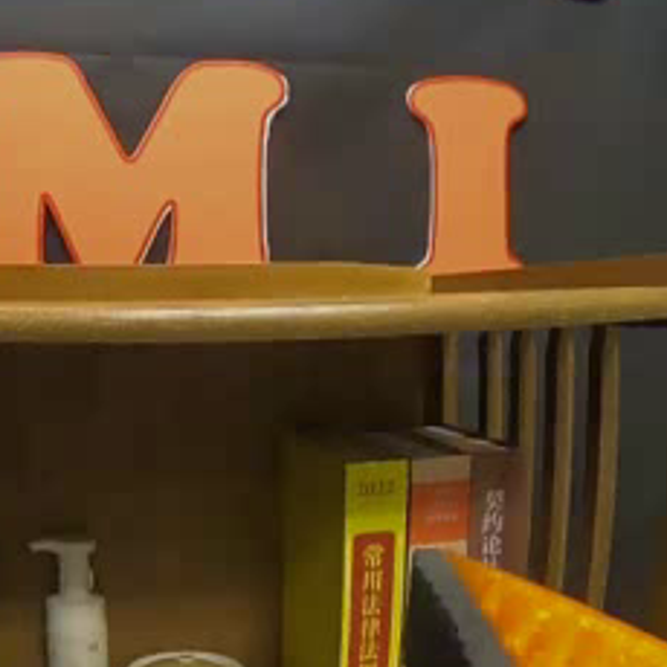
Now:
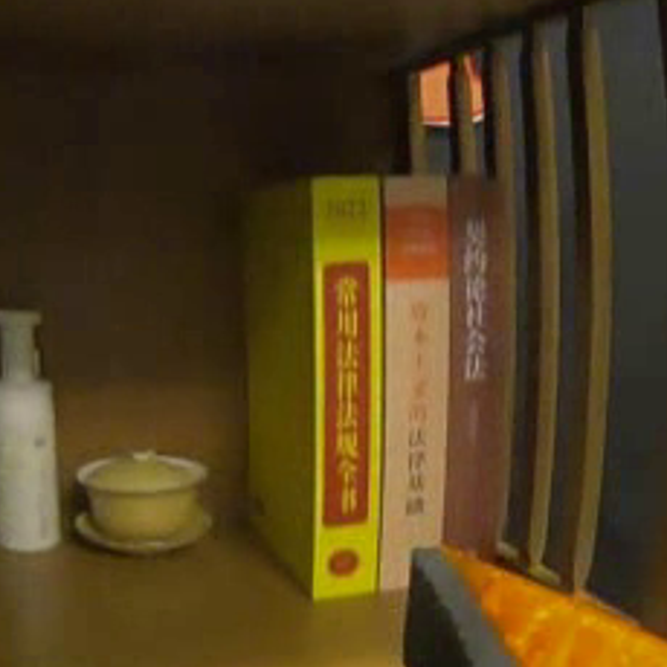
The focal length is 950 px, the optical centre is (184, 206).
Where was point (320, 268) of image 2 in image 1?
[350, 536]
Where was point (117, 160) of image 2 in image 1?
[167, 398]
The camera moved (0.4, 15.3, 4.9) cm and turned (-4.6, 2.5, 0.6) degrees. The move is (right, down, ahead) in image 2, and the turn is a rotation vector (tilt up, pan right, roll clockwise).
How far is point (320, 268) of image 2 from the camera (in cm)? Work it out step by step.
Match in image 1: (350, 536)
Lens distortion: too large to triangulate
Depth ≈ 52.8 cm
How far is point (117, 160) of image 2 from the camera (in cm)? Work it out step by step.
Match in image 1: (167, 398)
Lens distortion: too large to triangulate
Depth ≈ 69.6 cm
